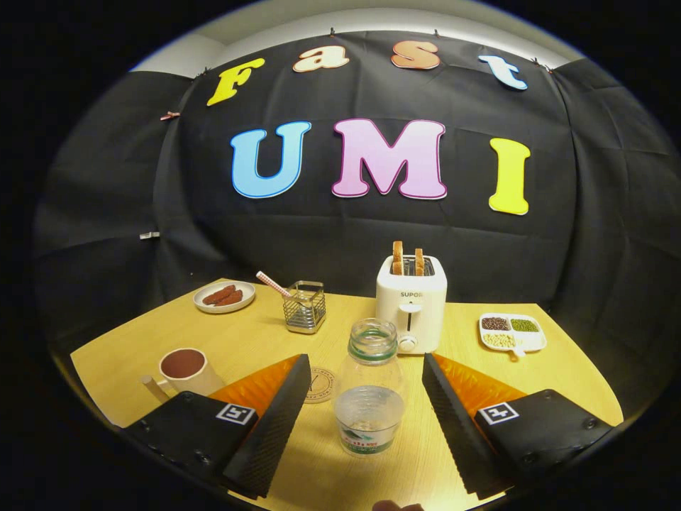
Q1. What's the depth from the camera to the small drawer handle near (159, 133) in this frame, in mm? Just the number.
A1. not in view

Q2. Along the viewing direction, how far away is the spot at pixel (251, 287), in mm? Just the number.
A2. 693

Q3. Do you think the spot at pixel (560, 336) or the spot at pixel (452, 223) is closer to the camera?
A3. spot at pixel (560, 336)

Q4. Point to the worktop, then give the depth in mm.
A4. (251, 341), 433 mm

